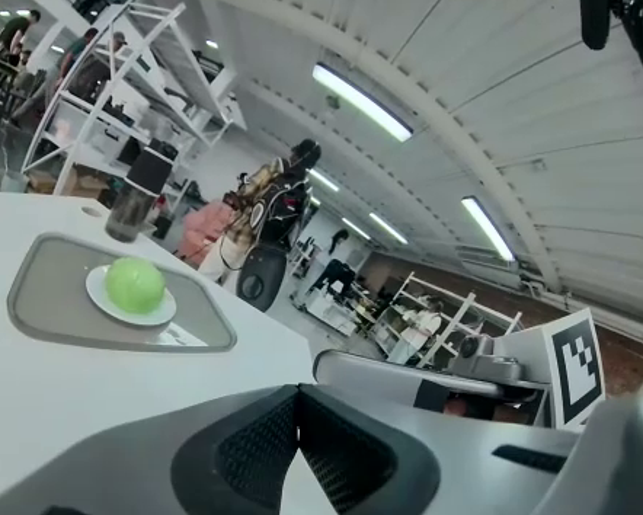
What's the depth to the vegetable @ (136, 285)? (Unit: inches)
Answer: Maybe 9.8 inches.
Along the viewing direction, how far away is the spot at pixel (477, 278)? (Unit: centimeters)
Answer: The camera is 412.6 centimeters from the spot at pixel (477, 278).
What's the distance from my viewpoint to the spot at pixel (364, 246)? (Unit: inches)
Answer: I'd say 214.4 inches.
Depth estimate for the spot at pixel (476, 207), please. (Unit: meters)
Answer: Somewhere near 2.355 meters.
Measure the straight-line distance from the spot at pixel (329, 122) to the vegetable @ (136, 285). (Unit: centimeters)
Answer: It comes to 396.6 centimeters.
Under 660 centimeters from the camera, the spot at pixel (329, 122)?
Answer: Yes.
